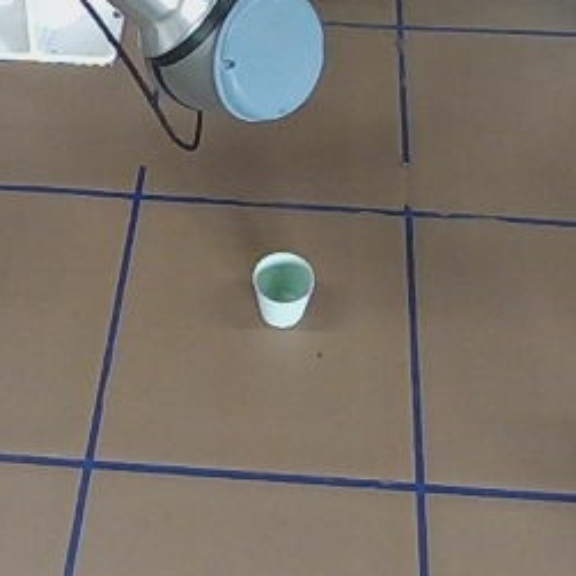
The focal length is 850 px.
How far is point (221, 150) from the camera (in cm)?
130.3
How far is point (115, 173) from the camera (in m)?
1.274
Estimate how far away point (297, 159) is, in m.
1.297
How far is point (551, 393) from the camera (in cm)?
107.5
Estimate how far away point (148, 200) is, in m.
1.251
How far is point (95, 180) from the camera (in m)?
1.269
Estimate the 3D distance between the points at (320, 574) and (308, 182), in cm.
55.6
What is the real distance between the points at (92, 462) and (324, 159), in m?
0.563
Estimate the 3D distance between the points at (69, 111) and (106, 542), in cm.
67.4
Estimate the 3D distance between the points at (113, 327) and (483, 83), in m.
0.725
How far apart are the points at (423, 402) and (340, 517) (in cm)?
18.1
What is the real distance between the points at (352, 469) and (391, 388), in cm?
12.0
